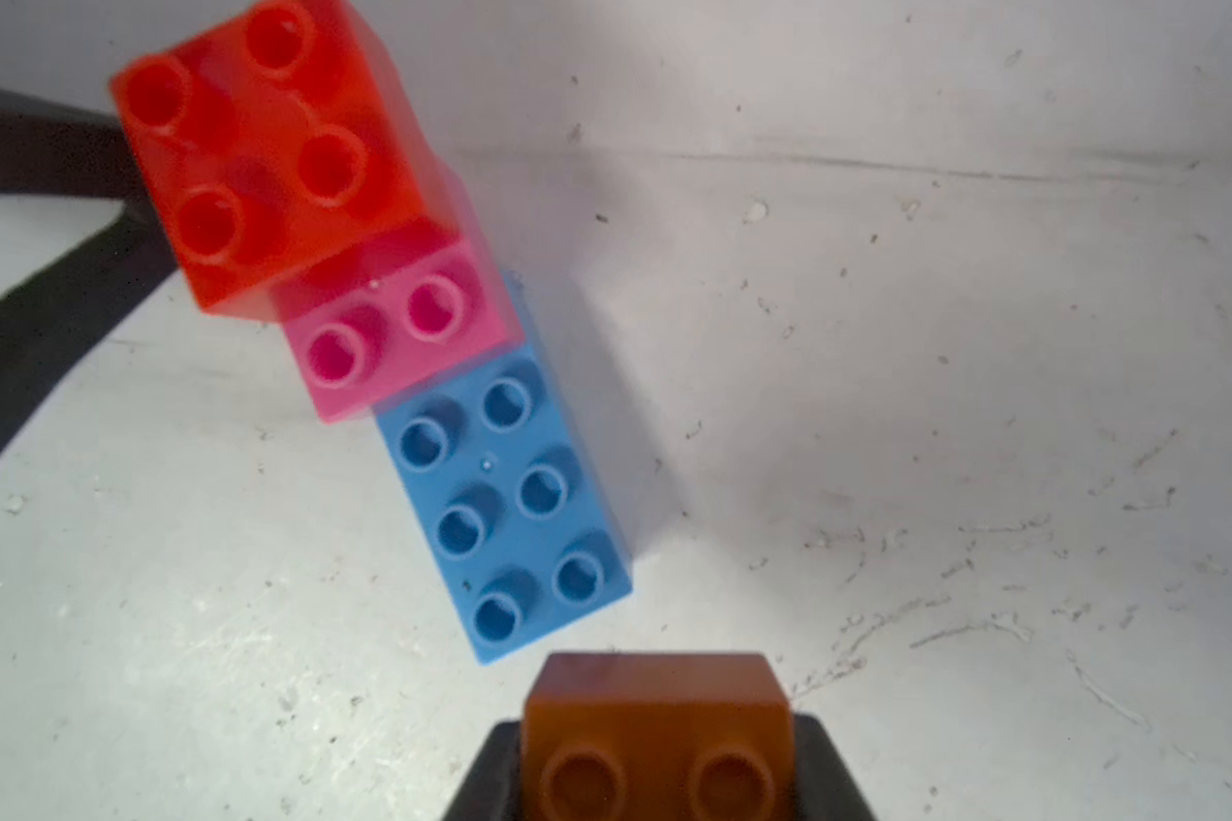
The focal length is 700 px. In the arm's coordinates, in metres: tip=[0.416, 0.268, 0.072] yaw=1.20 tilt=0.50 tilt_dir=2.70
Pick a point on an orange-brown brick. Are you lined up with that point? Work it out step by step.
Orange-brown brick: at (657, 736)
Going straight down, the gripper lands at: (653, 761)
Error right in the picture ~ 0.000 m
Error up in the picture ~ 0.011 m
Picture right, in the arm's axes = (cos(yaw), sin(yaw)) = (cos(1.20), sin(1.20)) = (0.362, 0.932)
Picture up, in the arm's axes = (-sin(yaw), cos(yaw)) = (-0.932, 0.362)
Move = error right * picture right + error up * picture up = 0.000 * (0.362, 0.932) + 0.011 * (-0.932, 0.362) = (-0.010, 0.004) m
Target = tip + move = (0.416, 0.268) + (-0.010, 0.004) = (0.406, 0.272) m
Distance to move = sqrt((-0.010)**2 + 0.004**2) = 0.011 m
Lined up (within 0.02 m)? 0.011 < 0.02, so yes
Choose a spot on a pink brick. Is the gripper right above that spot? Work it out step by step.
Pink brick: at (416, 319)
Going straight down, the gripper lands at: (653, 761)
Error right in the picture ~ -0.035 m
Error up in the picture ~ 0.056 m
Picture right, in the arm's axes = (cos(yaw), sin(yaw)) = (cos(1.20), sin(1.20)) = (0.362, 0.932)
Picture up, in the arm's axes = (-sin(yaw), cos(yaw)) = (-0.932, 0.362)
Move = error right * picture right + error up * picture up = -0.035 * (0.362, 0.932) + 0.056 * (-0.932, 0.362) = (-0.065, -0.012) m
Target = tip + move = (0.416, 0.268) + (-0.065, -0.012) = (0.351, 0.256) m
Distance to move = sqrt((-0.065)**2 + (-0.012)**2) = 0.066 m
Lined up (within 0.02 m)? 0.066 >= 0.02, so no
